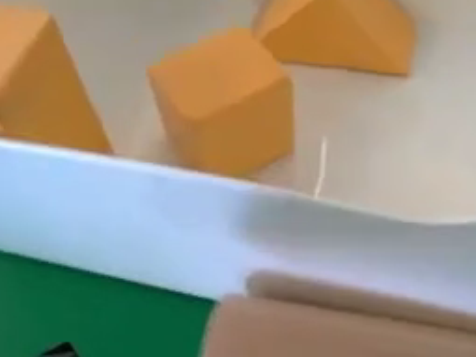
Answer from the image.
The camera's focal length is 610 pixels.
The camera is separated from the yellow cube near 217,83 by 157 mm.
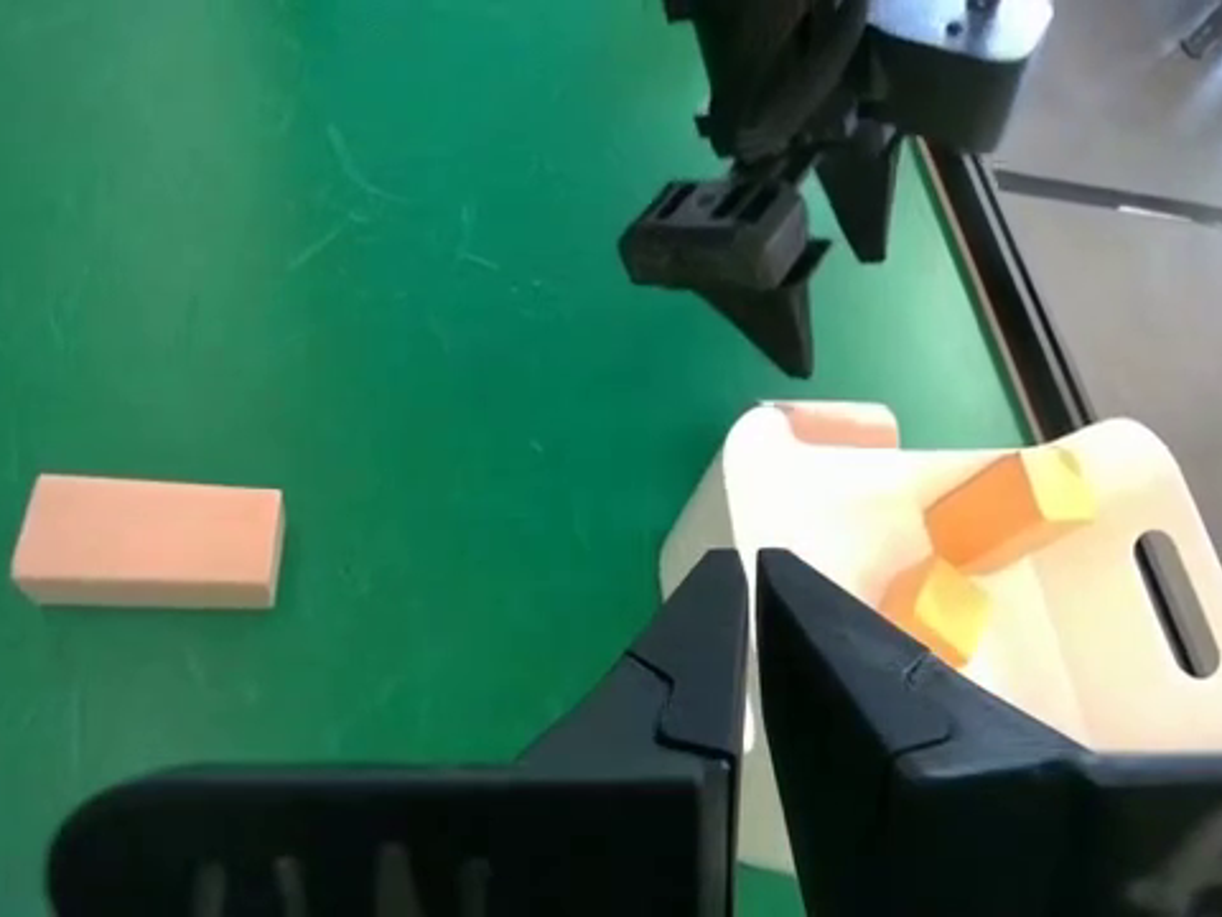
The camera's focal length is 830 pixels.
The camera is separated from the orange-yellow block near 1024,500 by 308 mm.
